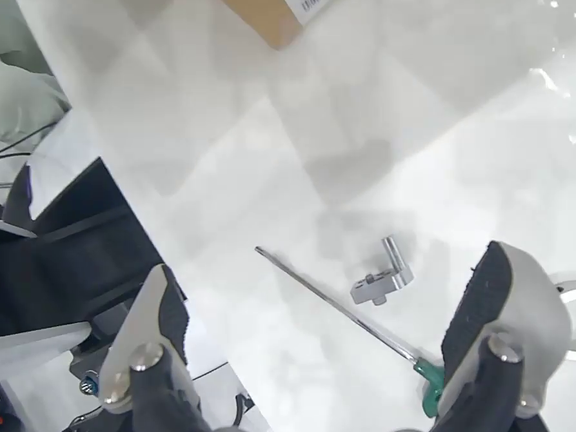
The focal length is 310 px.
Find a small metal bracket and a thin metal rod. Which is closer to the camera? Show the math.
Small metal bracket: at (376, 286), depth ≈ 21.1 cm
Thin metal rod: at (376, 333), depth ≈ 23.6 cm
Comparison: 21.1 < 23.6
Closer: small metal bracket
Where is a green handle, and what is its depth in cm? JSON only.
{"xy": [433, 374], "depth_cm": 22.0}
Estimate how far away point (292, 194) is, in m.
0.232
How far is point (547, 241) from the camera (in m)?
0.193
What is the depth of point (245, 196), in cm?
24.2
